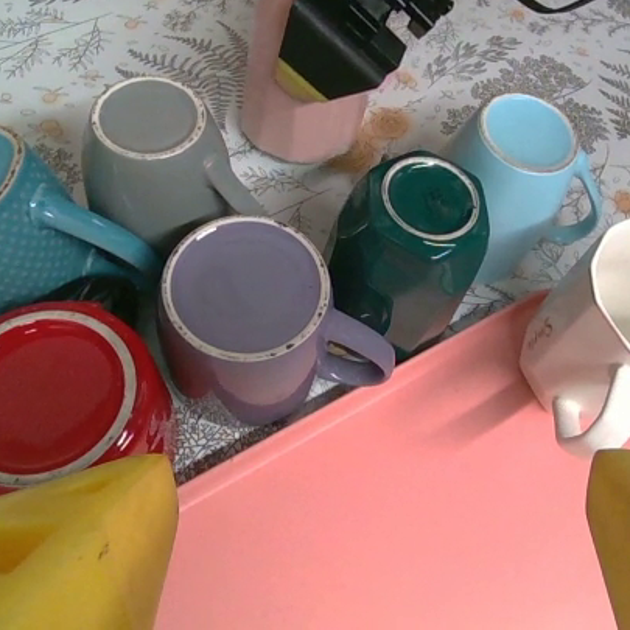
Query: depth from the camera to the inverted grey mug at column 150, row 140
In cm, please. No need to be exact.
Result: Around 28 cm.
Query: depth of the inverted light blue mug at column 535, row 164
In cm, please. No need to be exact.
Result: Around 32 cm.
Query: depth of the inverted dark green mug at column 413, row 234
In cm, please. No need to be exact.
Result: Around 27 cm.
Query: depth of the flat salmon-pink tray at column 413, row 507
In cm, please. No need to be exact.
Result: Around 32 cm.
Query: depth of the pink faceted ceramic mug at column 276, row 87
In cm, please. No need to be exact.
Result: Around 35 cm.
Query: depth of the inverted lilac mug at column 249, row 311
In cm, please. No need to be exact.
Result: Around 26 cm.
